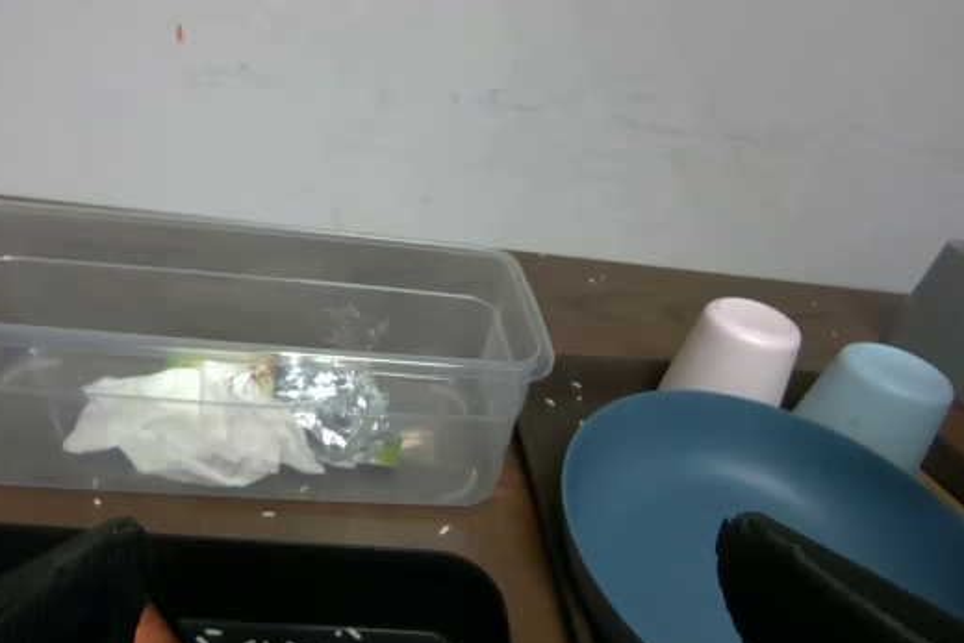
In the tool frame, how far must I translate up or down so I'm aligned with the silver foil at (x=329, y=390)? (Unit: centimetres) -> down 6.5 cm
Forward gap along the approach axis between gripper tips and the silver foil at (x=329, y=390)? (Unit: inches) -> 6.1 in
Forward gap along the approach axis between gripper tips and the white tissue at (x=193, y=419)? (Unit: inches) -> 6.0 in
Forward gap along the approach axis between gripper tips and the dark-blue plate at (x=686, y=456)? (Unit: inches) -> 8.2 in
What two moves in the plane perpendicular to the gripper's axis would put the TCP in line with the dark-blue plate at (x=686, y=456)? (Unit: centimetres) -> right 14.3 cm and down 14.2 cm
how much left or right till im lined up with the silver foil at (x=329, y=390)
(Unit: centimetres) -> left 4.7 cm
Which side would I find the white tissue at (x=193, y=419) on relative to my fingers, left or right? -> left
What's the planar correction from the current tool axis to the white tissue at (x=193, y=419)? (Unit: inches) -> left 4.3 in and down 3.1 in
